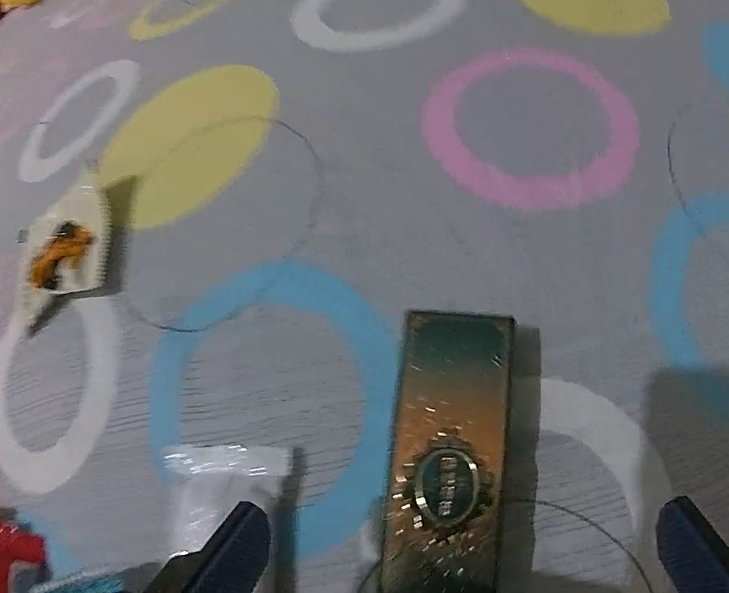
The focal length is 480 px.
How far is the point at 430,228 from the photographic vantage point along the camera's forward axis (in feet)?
0.604

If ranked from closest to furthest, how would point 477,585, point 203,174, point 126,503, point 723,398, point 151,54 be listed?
1. point 477,585
2. point 723,398
3. point 126,503
4. point 203,174
5. point 151,54

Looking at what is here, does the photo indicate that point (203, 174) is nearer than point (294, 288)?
No

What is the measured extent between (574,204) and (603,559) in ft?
0.444

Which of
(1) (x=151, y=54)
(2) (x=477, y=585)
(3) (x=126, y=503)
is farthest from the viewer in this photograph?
(1) (x=151, y=54)

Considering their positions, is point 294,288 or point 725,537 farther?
point 294,288

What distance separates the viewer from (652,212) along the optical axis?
171 millimetres

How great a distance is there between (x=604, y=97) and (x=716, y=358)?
0.453 feet

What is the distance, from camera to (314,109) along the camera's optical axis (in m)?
0.226

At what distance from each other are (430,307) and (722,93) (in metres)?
0.209

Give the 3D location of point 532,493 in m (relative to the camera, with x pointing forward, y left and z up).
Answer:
(0.136, -0.053, -0.063)

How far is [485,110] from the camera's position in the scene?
0.679ft

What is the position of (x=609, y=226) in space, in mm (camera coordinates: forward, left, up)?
(171, -95, 31)

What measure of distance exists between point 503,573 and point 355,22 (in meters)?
0.290

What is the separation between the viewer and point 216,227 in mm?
206

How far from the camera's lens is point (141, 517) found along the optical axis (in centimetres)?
15.8

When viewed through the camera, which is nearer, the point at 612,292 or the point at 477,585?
the point at 477,585

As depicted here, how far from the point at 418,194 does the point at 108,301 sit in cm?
14.8

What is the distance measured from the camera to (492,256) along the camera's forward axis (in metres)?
0.174

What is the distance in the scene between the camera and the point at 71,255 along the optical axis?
20.4 centimetres

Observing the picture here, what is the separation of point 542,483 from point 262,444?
0.317ft

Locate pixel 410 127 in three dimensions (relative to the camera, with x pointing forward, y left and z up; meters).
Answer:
(0.209, -0.018, 0.078)

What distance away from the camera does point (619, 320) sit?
15.5cm
